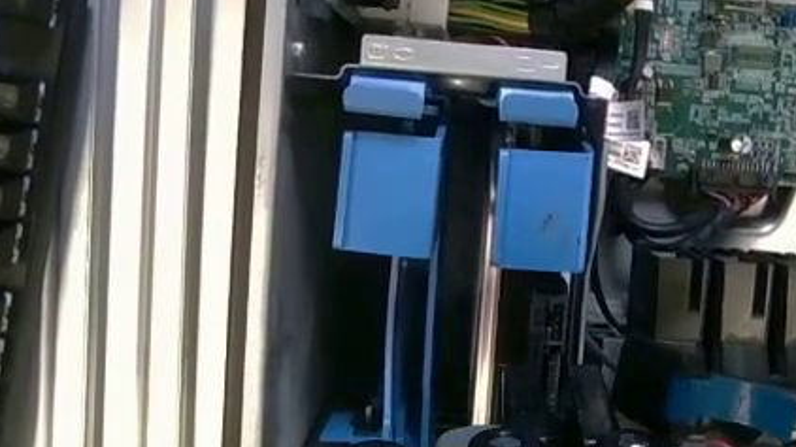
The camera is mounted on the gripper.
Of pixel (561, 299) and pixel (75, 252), pixel (561, 299) is higher.
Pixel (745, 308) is four inches above the table.
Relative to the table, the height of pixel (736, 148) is one inch.
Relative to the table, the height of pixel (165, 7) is zero inches.
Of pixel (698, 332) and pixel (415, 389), pixel (698, 332) is lower.
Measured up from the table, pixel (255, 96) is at seven inches.
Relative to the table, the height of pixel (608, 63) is three inches.
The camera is twelve inches above the table.
